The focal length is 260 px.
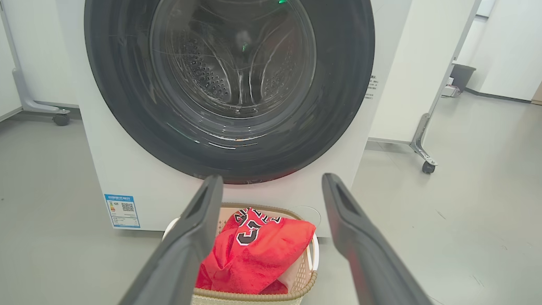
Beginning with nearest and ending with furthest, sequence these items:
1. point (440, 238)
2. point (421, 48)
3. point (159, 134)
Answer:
1. point (159, 134)
2. point (440, 238)
3. point (421, 48)

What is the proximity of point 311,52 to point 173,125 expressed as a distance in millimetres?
294

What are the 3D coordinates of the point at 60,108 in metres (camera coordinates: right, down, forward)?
(-0.872, -0.184, 1.024)

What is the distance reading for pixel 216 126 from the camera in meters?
0.517

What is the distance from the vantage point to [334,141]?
0.495 meters

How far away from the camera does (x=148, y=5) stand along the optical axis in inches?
16.37

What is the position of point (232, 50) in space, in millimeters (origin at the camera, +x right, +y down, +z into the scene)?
(-74, -200, 502)

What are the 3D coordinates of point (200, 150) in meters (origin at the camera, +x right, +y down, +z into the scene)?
(-0.141, -0.004, 0.514)

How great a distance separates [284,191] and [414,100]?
2.895 feet

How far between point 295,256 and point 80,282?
42.0 cm

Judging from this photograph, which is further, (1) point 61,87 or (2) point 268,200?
(1) point 61,87

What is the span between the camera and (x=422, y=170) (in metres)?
1.083

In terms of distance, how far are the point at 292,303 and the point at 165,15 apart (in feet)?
1.786

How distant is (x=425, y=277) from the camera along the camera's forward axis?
62.2 cm

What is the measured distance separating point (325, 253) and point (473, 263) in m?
0.424

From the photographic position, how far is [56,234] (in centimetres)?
55.6

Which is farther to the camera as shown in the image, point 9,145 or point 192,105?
point 9,145

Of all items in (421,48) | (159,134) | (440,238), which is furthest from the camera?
(421,48)

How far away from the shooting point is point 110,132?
0.530 m

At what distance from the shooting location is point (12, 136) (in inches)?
34.10

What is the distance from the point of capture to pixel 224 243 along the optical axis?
0.472 metres

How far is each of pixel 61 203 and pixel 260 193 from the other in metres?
0.518
